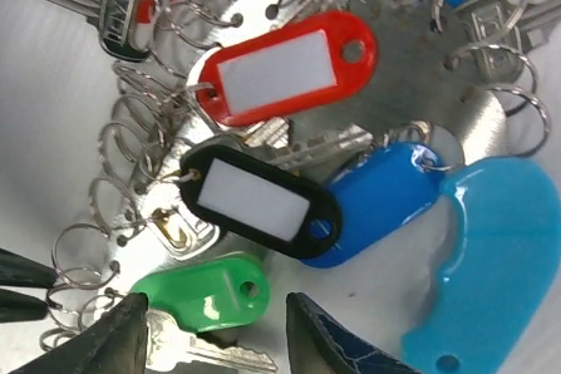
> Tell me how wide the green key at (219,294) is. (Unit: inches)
That'd be about 0.8 inches.
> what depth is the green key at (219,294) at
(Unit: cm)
15.3 centimeters, roughly.
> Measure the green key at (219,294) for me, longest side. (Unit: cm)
around 3.7 centimeters
